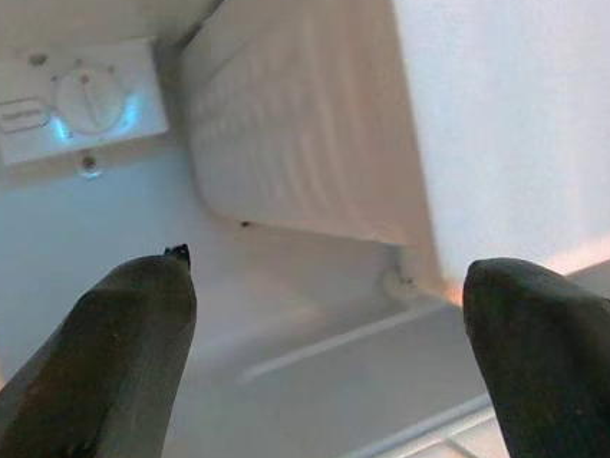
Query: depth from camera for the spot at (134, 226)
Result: 34 centimeters
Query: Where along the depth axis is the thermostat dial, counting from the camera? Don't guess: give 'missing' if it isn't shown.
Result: 29 centimeters
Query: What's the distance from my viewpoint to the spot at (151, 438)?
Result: 8 centimeters
